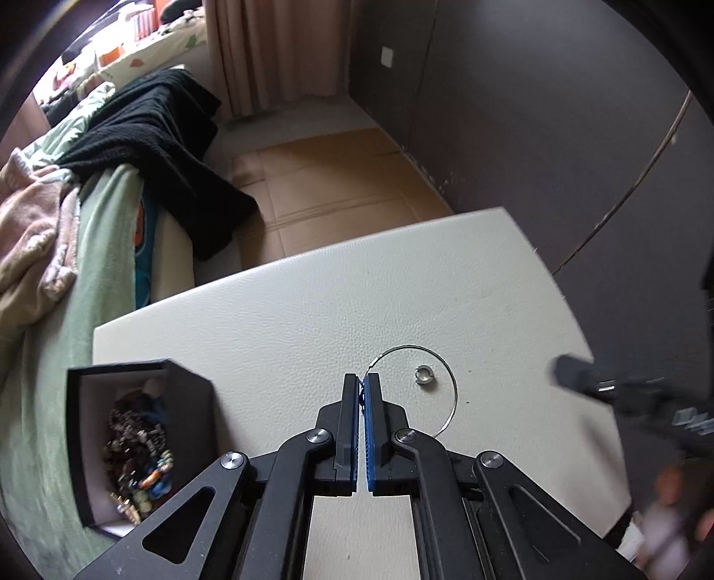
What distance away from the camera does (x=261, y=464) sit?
0.07m

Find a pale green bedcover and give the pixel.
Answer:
(67,339)

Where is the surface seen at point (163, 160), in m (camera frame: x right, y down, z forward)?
(-0.388, -0.297, 0.382)

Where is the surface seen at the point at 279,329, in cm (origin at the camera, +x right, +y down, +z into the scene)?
(-5.6, 1.4, 18.8)

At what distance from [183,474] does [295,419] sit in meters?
0.08

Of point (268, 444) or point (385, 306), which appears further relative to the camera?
point (385, 306)

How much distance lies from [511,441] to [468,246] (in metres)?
0.16

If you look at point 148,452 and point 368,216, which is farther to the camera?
point 368,216

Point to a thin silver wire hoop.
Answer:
[450,379]

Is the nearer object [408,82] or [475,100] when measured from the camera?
[475,100]

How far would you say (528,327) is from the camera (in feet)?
0.64

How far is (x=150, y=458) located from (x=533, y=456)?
265 millimetres

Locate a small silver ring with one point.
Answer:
[421,374]

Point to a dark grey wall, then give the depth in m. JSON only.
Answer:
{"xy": [535, 134], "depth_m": 0.424}

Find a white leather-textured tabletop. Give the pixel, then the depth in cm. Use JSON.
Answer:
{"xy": [312, 312], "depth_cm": 19.4}

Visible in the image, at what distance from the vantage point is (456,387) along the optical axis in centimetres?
17.7

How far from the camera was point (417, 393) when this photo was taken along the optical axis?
0.17 m

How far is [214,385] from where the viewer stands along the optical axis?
0.17 m

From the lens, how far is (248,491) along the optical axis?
0.06m

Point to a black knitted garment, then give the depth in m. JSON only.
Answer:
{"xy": [156, 134], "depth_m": 0.367}

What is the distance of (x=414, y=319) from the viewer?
0.643 ft

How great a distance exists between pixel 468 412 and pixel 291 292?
15.4 cm

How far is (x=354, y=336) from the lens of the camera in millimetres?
189
